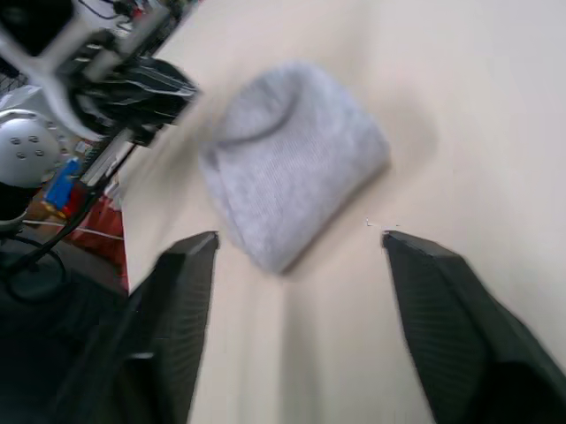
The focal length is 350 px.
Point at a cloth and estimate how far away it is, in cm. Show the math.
Location: (295, 145)
Endpoints: (226, 219), (346, 91)
Apparent size = sqrt((346 - 226)^2 + (219 - 91)^2) = 175 px
Physical size: about 8.5 cm
Depth = focal length * physical size / apparent size = 350 * 8.5 / 175 = 17.0 cm
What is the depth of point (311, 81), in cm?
17.0
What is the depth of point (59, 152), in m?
0.271
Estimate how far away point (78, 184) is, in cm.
19.5
